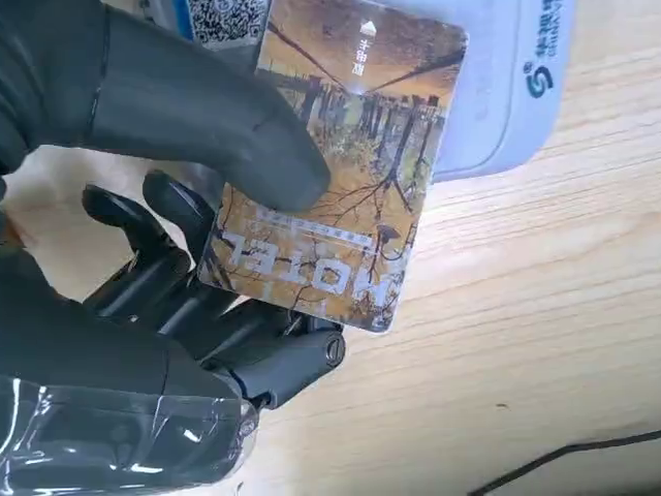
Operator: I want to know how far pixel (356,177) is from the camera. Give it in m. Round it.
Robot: Depth: 0.12m.
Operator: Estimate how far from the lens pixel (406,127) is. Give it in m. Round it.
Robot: That's 0.12m.
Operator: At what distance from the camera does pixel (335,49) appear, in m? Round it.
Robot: Depth: 0.12m.
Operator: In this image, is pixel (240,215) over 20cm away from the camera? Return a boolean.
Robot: false
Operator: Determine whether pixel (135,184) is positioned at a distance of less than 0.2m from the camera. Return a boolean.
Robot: true
